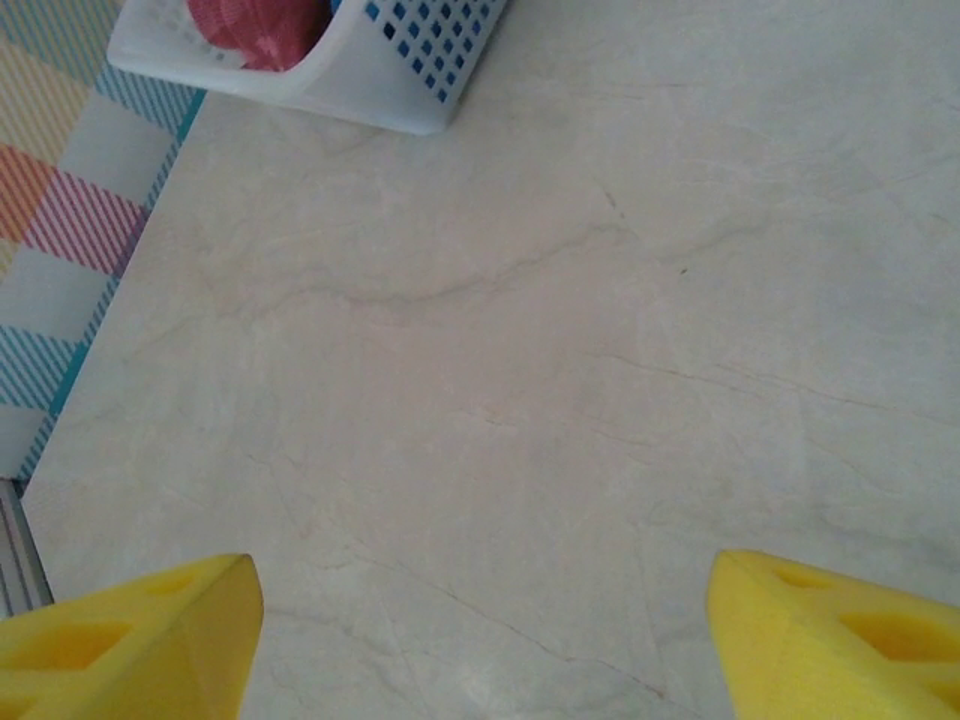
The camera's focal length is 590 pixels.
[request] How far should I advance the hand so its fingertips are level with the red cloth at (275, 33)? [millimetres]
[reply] 351 millimetres
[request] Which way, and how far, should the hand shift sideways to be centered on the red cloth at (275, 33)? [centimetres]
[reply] left: 12.7 centimetres
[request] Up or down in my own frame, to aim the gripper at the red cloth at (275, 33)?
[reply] up
